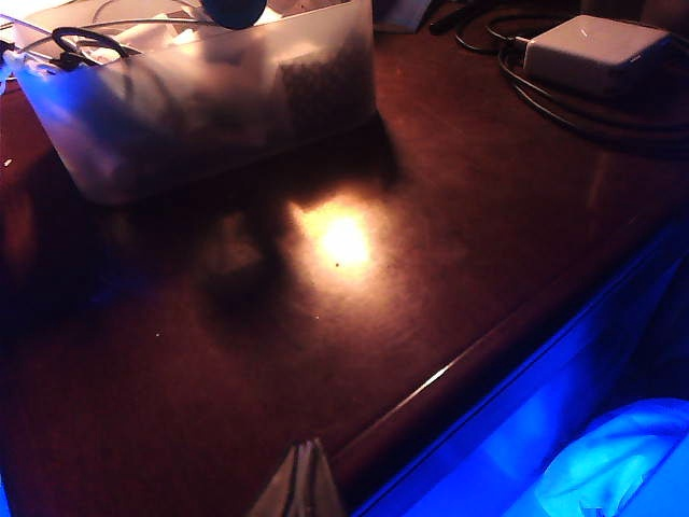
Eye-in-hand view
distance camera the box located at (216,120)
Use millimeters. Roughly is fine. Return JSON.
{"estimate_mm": 305}

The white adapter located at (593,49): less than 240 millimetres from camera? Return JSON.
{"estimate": false}

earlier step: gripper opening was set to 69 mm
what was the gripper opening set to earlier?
69 mm

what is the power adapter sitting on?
it's sitting on the wooden-looking table.

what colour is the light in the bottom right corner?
bright blue

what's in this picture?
a dark reddish-brown tabletop with a translucent plastic bin full of cables and bits, a white power adapter with its cord, a bright glare spot, and blue light off to the lower right.

